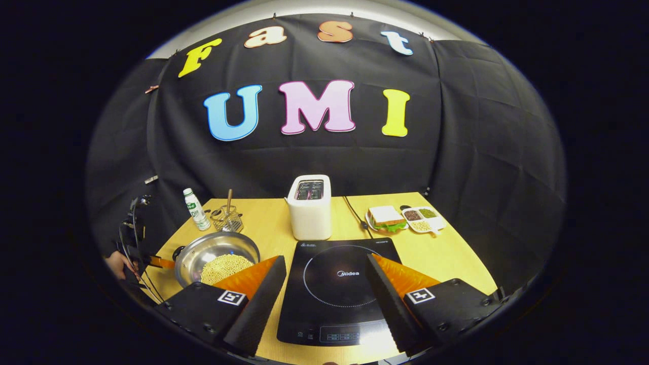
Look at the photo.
Q: Locate the induction cooktop with one point. Return JSON.
A: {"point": [339, 289]}
Q: What's the camera's distance to point (x=454, y=212) in centimeters? Return JSON.
A: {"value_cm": 78.7}
Q: I'd like the distance from the camera to point (x=439, y=232). (Unit: centimeters) Return JSON.
A: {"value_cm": 43.4}
